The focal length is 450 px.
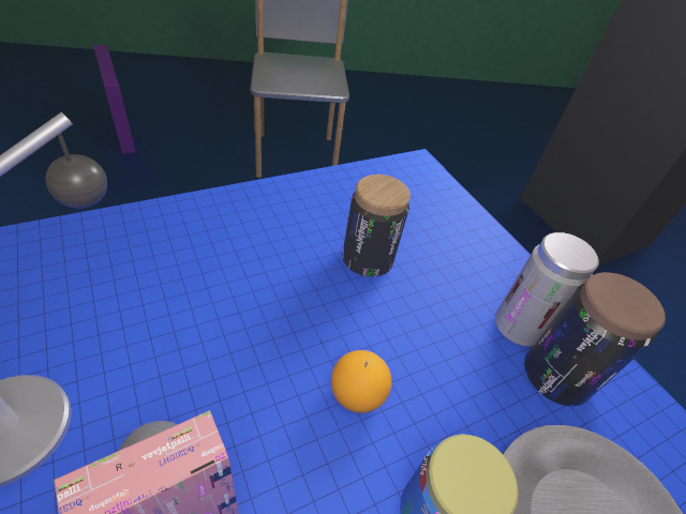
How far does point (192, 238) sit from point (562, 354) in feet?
1.622

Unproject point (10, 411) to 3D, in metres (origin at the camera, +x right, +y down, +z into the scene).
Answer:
(-0.307, 0.143, 0.416)

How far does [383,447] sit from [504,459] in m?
0.139

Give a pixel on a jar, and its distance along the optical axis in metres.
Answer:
[593, 338], 0.442 metres

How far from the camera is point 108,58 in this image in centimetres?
219.9

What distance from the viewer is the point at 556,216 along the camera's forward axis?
2.222 metres

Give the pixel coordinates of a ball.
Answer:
(76, 181)

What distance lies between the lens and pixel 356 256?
60.3cm

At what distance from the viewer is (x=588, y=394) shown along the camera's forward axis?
0.500 meters

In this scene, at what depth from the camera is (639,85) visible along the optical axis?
1.729 metres

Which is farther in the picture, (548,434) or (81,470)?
(548,434)

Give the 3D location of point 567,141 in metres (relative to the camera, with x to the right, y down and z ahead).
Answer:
(1.032, -0.529, 2.067)

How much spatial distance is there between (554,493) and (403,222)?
33.4 centimetres

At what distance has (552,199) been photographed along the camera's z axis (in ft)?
7.283

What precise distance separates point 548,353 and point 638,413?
5.73 inches

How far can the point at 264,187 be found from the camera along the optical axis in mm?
738

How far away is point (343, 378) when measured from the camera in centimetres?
45.9

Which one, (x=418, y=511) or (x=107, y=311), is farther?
(x=107, y=311)
